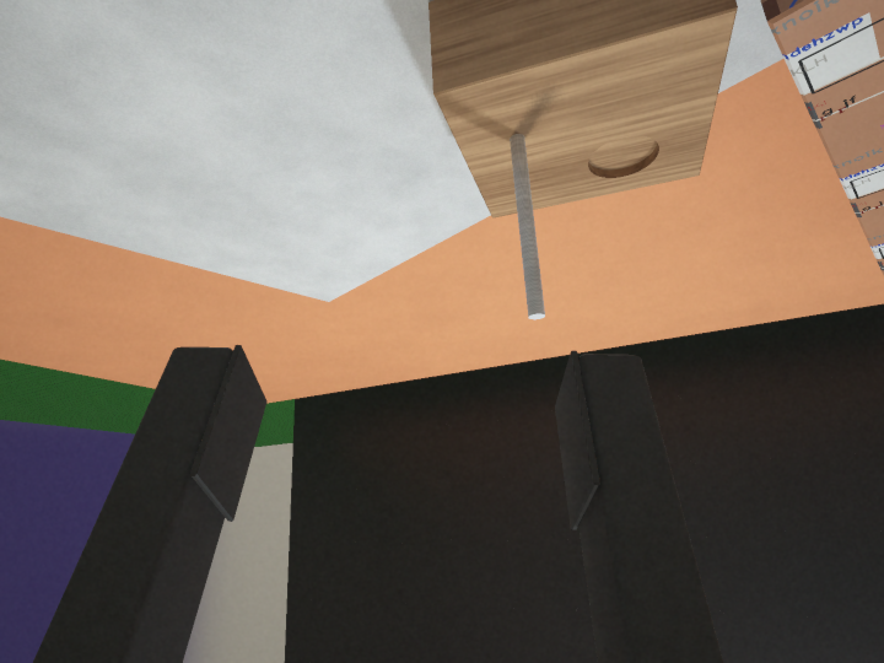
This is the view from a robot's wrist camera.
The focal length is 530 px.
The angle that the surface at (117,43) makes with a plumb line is 90 deg.
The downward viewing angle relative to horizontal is 18 deg.
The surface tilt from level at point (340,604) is 90 deg.
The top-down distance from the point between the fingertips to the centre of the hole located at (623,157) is 85 millimeters.
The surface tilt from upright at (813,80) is 90 deg.
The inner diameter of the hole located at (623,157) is 24 millimeters.
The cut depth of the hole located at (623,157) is 3 millimeters.
